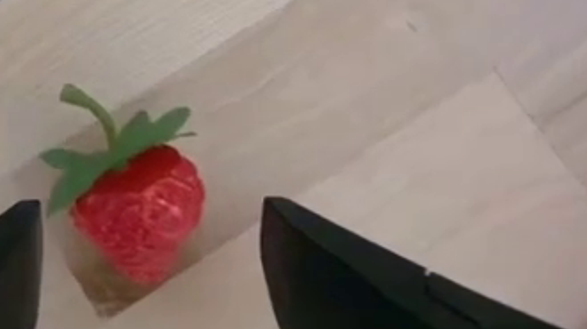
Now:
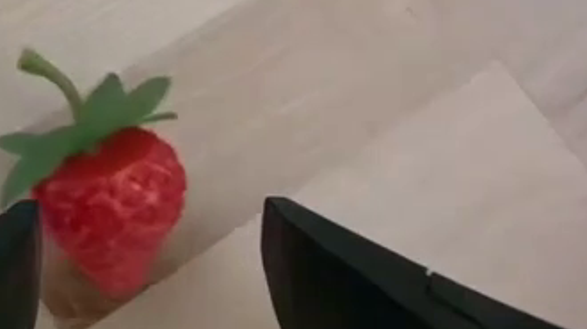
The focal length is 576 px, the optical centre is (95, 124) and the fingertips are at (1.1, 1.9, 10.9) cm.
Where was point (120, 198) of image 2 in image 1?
[147, 210]
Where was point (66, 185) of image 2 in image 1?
[102, 199]
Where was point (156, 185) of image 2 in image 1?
[178, 198]
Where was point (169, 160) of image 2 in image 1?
[190, 176]
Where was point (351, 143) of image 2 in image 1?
[355, 147]
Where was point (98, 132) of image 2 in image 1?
[129, 152]
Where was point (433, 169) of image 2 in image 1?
[428, 172]
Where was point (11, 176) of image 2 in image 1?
[56, 189]
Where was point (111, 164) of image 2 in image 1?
[139, 181]
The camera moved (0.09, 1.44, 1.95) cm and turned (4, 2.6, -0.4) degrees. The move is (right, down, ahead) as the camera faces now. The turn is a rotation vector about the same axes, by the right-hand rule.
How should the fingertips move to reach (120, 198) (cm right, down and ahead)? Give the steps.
In image 1: (147, 210)
Lens distortion: small
Without the rotation = (147, 210) rotated by (-4, -2.6, 0.4) degrees = (120, 252)
Disparity in y = 252 - 198 = 54 px
Pixels from centre = 252 - 124 = 128 px
Depth = (focal length · move down - pixels from centre · move ahead) / disparity = (576 · 1.44 - 128 · 1.95) / 54 = (829.44 - 249.6) / 54 = 579.84 / 54 = 10.7 cm
Right of the camera = (x - centre x) · depth / focal length = (120 - 95) · 10.7 / 576 = 0.5 cm
Down from the camera = (y - centre y) · depth / focal length = (198 - 124) · 10.7 / 576 = 1.4 cm
Offset = (right, down, depth) - fingertips = (0.5, 1.4, 10.7) - (1.1, 1.9, 10.9) = (-0.6, -0.5, -0.2) cm
Is that point where the fingertips would close? yes
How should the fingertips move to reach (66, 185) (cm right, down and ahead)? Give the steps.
In image 1: (102, 199)
Lens distortion: small
Without the rotation = (102, 199) rotated by (-4, -2.6, 0.4) degrees = (75, 240)
Disparity in y = 240 - 185 = 55 px
Pixels from centre = 240 - 124 = 116 px
Depth = (focal length · move down - pixels from centre · move ahead) / disparity = (576 · 1.44 - 116 · 1.95) / 55 = (829.44 - 226.2) / 55 = 603.24 / 55 = 11.0 cm
Right of the camera = (x - centre x) · depth / focal length = (66 - 95) · 11.0 / 576 = -0.6 cm
Down from the camera = (y - centre y) · depth / focal length = (185 - 124) · 11.0 / 576 = 1.2 cm
Offset = (right, down, depth) - fingertips = (-0.6, 1.2, 11.0) - (1.1, 1.9, 10.9) = (-1.7, -0.7, 0.1) cm
Is that point where the fingertips would close? yes
